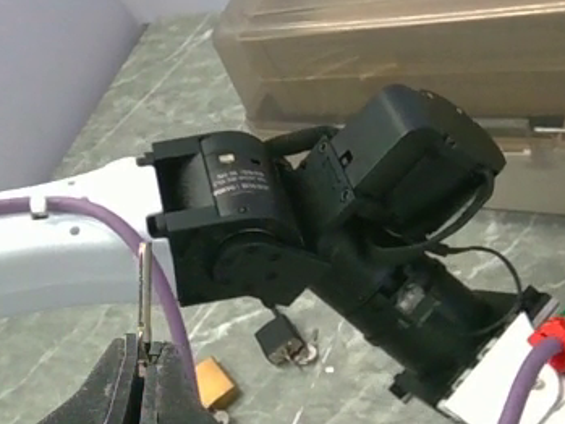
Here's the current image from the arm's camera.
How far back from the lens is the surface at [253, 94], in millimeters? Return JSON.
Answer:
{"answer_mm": 621}
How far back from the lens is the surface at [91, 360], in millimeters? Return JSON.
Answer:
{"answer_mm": 712}
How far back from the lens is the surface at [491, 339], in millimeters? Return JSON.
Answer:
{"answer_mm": 370}
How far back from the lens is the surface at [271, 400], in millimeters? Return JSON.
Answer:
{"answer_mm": 597}
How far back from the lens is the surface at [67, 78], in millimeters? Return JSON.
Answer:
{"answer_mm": 998}
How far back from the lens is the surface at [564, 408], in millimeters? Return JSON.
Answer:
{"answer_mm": 302}
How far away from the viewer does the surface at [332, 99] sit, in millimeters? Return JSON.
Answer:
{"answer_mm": 584}
